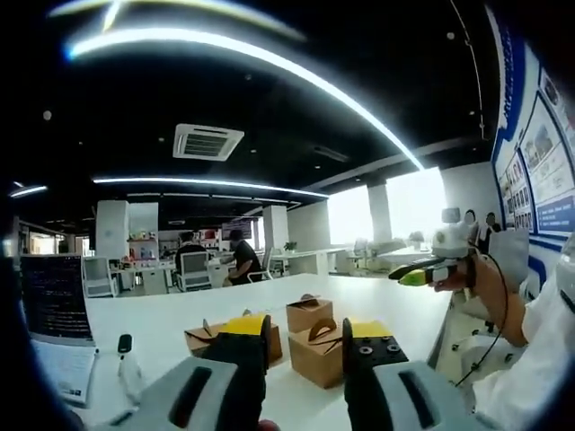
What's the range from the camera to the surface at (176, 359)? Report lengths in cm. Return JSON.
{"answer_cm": 29}
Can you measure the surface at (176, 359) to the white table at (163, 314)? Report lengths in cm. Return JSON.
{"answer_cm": 39}
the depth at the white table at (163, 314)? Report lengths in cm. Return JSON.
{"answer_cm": 57}
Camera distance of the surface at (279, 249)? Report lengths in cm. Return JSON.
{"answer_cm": 499}
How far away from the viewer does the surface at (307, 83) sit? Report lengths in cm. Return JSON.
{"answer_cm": 174}
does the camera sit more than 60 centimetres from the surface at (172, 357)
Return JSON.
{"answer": false}
